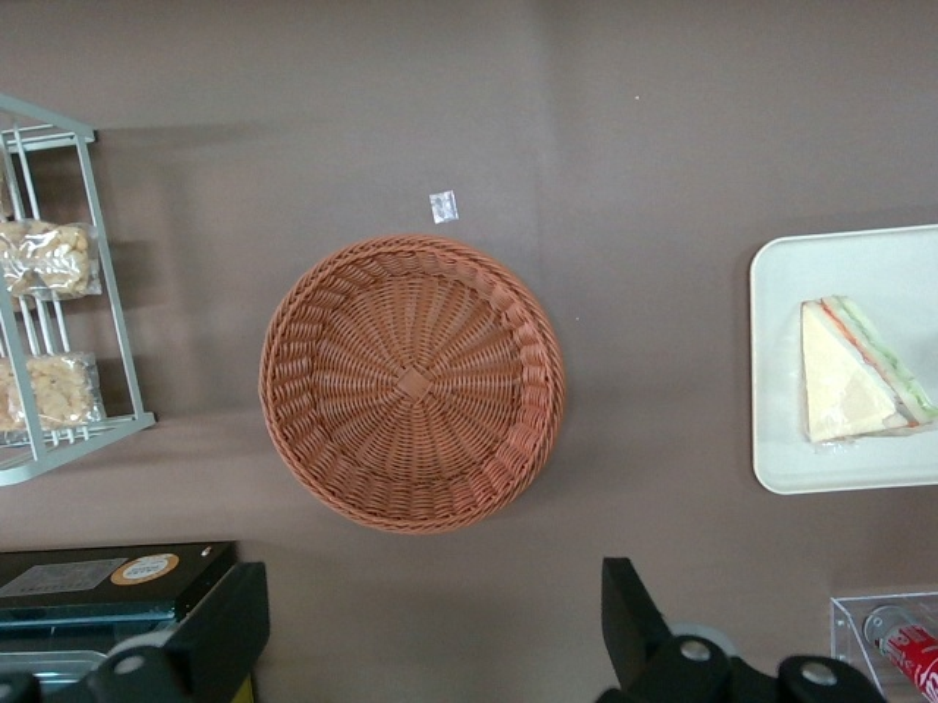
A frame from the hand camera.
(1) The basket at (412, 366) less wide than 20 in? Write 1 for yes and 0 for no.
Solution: 1
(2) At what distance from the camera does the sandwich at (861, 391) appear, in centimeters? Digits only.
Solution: 53.4
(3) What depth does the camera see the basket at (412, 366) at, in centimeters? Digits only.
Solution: 58.8
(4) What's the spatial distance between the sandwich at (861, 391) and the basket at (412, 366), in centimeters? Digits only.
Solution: 43.3
